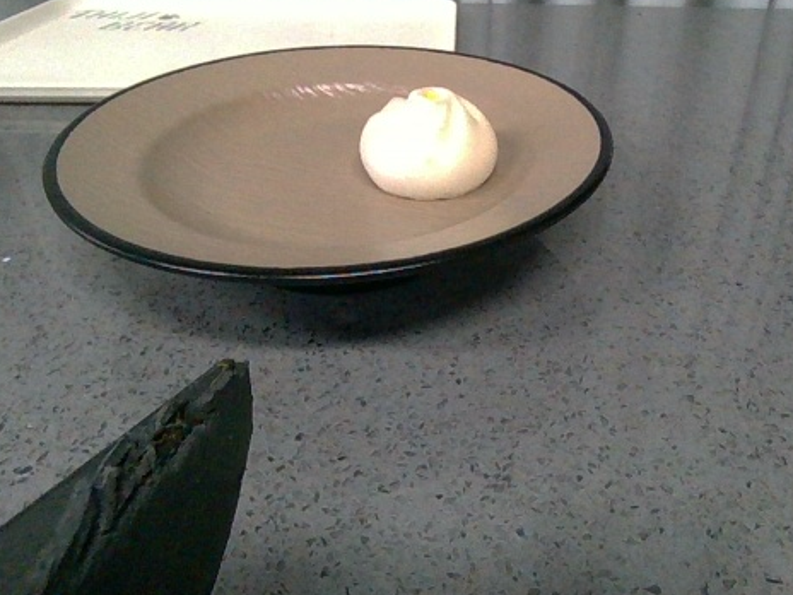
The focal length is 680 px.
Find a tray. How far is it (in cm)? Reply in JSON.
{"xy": [77, 48], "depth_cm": 54.1}
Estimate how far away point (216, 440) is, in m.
0.089
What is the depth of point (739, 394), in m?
0.216
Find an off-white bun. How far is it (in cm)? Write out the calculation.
Location: (428, 147)
Edges: (361, 143), (496, 143)
Apparent span = 496 - 361 = 135 px
True span ≈ 5.6 cm
Distance from the camera = focal length · true span / apparent span = 680 · 5.6 / 135 = 28.2 cm
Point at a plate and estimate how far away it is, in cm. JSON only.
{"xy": [219, 168], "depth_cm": 29.9}
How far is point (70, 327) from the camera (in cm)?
24.3
